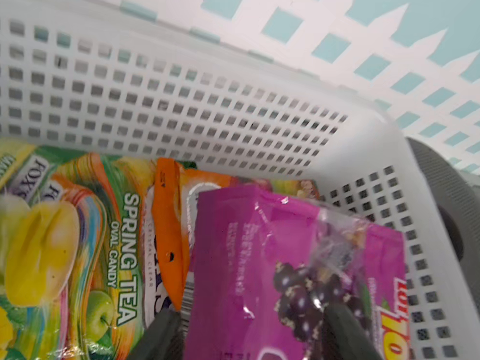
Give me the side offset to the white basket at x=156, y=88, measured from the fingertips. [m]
left: 0.061 metres
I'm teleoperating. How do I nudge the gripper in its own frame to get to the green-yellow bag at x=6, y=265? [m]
left: 0.124 metres; down: 0.039 metres; forward: 0.060 metres
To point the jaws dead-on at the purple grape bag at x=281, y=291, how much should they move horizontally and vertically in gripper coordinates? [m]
right: 0.018 metres; down: 0.057 metres
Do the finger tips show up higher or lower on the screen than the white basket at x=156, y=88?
lower
